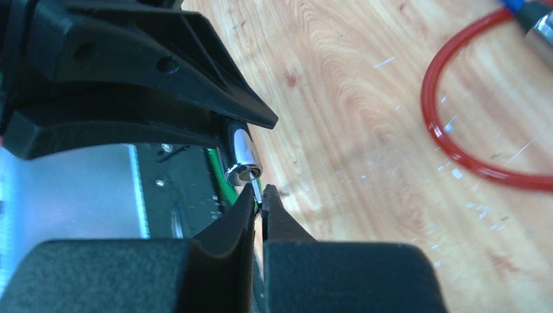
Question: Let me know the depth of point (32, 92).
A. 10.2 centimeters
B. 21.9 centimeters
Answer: A

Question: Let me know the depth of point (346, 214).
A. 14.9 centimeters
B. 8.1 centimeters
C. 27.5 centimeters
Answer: C

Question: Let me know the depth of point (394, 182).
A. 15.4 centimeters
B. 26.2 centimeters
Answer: B

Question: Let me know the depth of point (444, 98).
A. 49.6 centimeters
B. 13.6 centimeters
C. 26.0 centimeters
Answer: C

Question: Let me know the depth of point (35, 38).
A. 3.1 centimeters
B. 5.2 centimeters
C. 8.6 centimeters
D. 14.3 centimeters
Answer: C

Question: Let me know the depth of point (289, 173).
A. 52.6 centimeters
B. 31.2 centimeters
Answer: B

